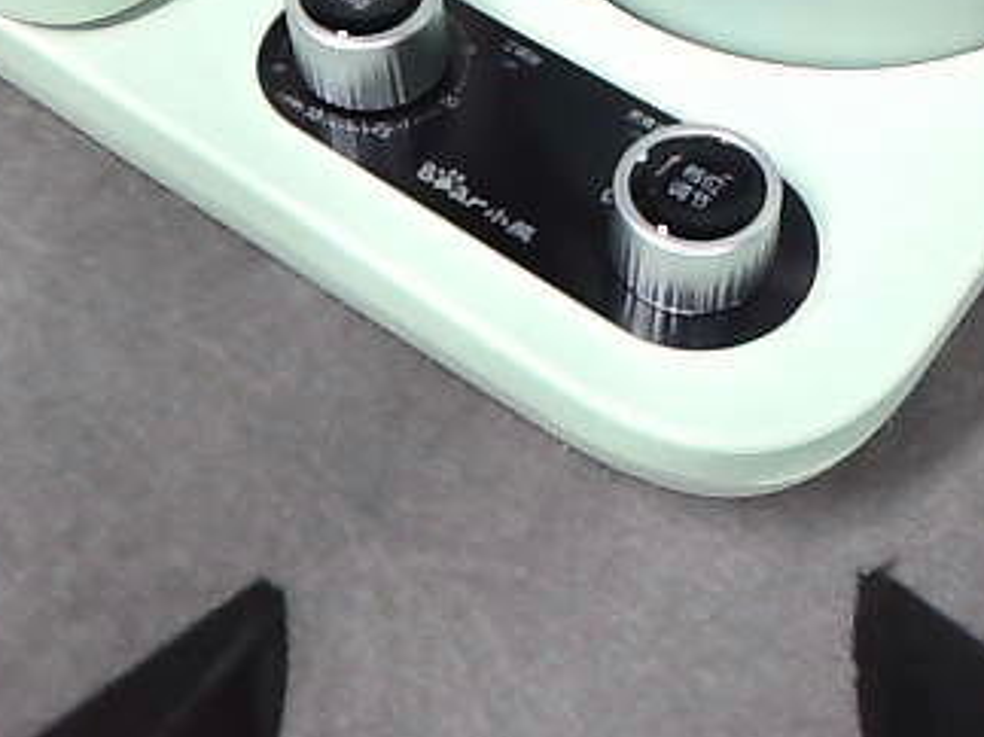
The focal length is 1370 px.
Would you say the knob at (x=699, y=193) is less than 7.9 inches from the gripper's fingertips?
Answer: yes
